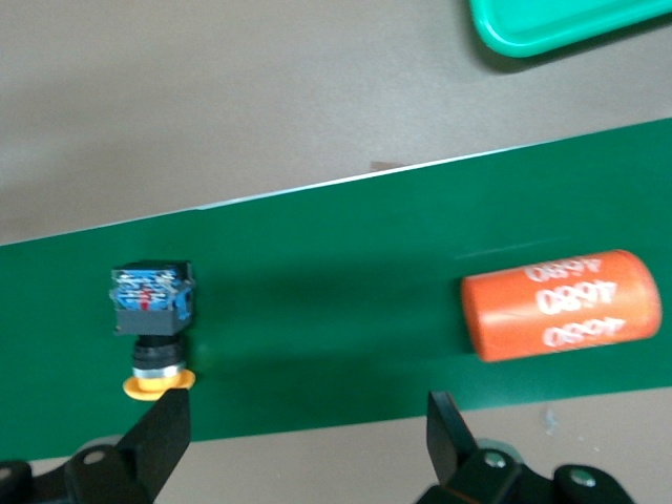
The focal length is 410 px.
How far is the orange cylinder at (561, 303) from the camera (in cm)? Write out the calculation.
True size: about 4.5 cm
Endpoints: (554, 260), (569, 348)
Size in the image = sqrt((569 - 554)^2 + (348 - 260)^2) = 89 px
Depth = focal length * true size / size in the image = 410 * 4.5 / 89 = 20.7 cm
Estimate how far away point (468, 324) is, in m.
0.222
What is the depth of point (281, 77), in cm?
29.4
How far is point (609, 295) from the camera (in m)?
0.194
